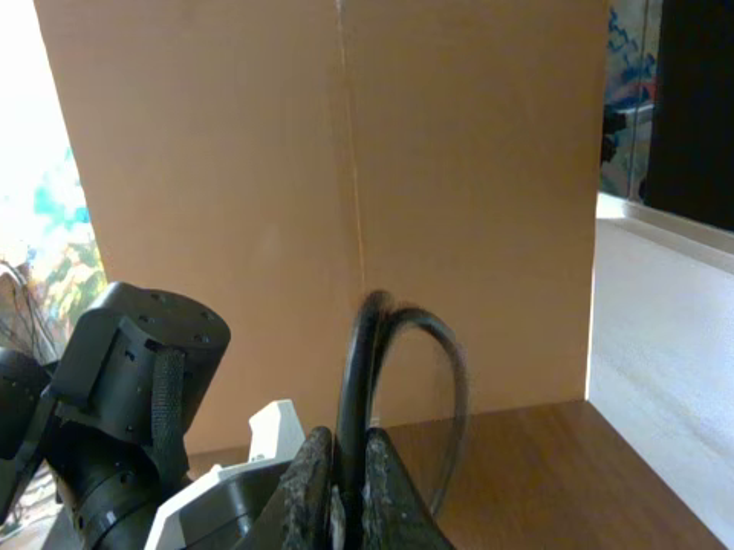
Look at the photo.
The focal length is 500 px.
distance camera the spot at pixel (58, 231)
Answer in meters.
2.092
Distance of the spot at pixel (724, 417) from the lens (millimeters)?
645
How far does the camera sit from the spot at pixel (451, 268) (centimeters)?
85.3
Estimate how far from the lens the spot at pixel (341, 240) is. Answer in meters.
0.804
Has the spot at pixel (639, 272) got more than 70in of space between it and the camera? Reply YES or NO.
NO
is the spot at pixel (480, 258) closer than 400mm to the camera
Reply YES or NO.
NO
